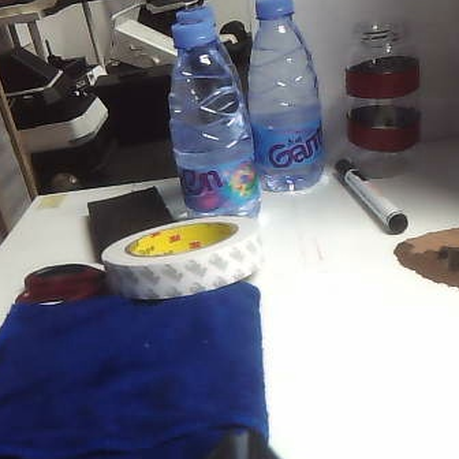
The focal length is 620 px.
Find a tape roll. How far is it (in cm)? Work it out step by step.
Position in the image: (176, 260)
Endpoints: (107, 271), (260, 244)
Size in pixels = √((260 − 107)² + (271 − 244)²) = 155 px
Physical size ≈ 10.9 cm
Distance from the camera = focal length × physical size / size in pixels = 620 × 10.9 / 155 = 43.6 cm
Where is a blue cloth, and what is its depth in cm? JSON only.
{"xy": [28, 458], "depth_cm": 30.8}
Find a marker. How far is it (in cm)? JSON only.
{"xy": [395, 220], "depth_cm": 48.4}
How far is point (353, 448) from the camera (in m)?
0.311
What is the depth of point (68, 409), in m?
0.334
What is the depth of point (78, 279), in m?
0.466
